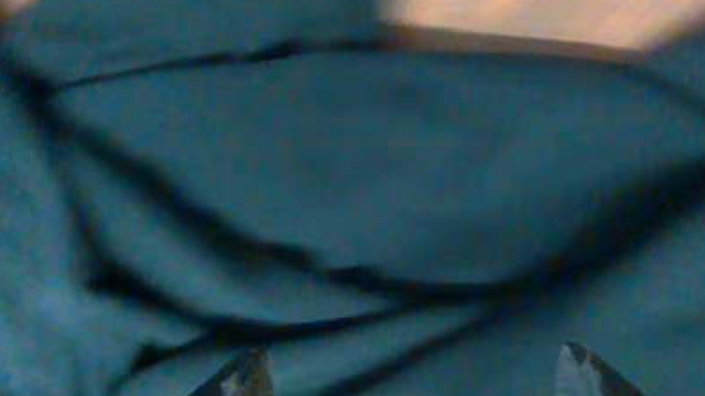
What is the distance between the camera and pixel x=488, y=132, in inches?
Roughly 8.2 in.

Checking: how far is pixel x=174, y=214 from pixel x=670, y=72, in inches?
Roughly 8.0 in.

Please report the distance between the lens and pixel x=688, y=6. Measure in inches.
Roughly 6.8 in.

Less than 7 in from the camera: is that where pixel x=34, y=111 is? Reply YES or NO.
NO.

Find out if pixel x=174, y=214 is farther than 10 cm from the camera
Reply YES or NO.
YES.

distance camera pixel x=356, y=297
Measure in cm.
Roughly 23.7 cm.

